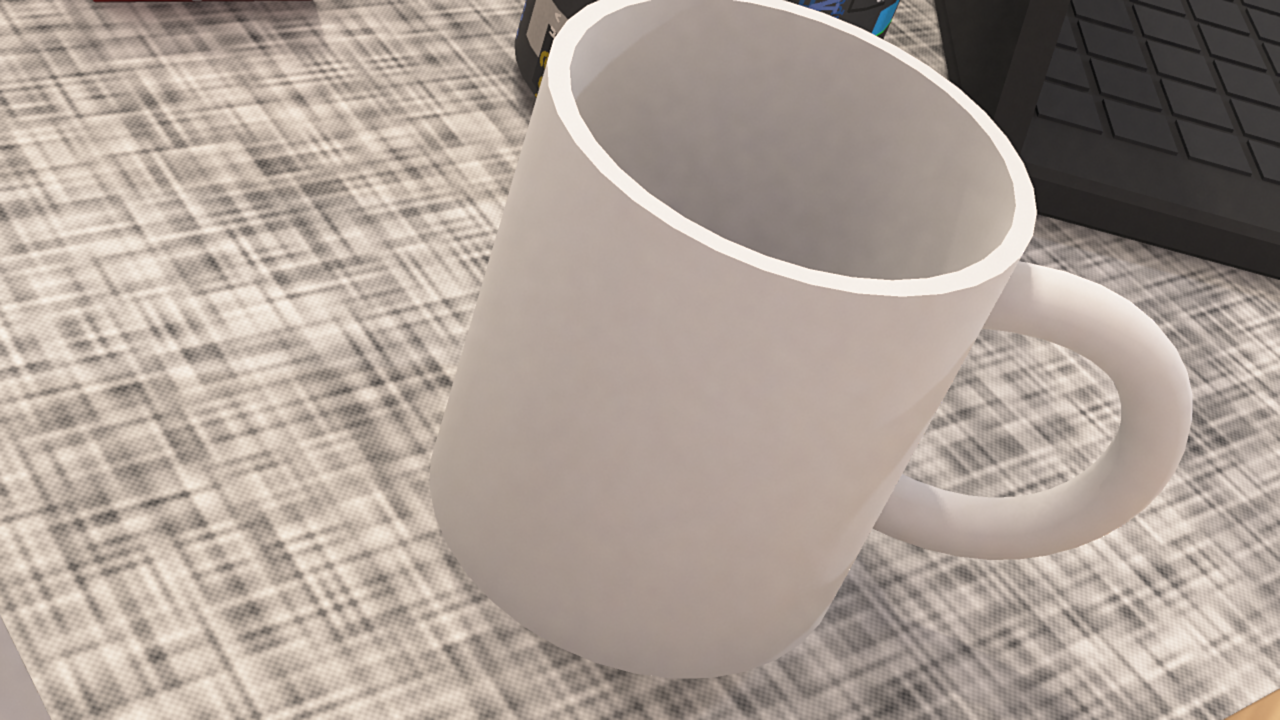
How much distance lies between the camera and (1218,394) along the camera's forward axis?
351mm

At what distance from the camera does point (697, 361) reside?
0.21 meters

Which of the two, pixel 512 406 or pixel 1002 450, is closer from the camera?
pixel 512 406

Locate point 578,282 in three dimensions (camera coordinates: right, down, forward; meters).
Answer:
(-0.008, -0.010, 0.219)

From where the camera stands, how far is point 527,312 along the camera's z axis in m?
0.23

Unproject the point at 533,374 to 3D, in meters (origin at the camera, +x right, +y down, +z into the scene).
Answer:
(-0.014, 0.002, 0.231)

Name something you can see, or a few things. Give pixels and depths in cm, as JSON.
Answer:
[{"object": "mug", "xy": [737, 384], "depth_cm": 21.5}]

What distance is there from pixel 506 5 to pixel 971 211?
0.17 m

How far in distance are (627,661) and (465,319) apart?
77 mm

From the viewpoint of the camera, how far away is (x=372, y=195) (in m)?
0.32

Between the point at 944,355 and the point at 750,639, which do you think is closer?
the point at 944,355

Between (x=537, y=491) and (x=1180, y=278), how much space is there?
0.653 feet

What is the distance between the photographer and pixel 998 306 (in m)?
0.24

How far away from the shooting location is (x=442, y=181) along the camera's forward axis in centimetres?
32.9

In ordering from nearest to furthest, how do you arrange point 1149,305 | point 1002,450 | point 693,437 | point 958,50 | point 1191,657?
point 693,437 < point 1191,657 < point 1002,450 < point 1149,305 < point 958,50

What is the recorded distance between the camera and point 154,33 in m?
0.34

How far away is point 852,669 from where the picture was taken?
265mm

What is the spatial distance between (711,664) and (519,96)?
15.0 centimetres
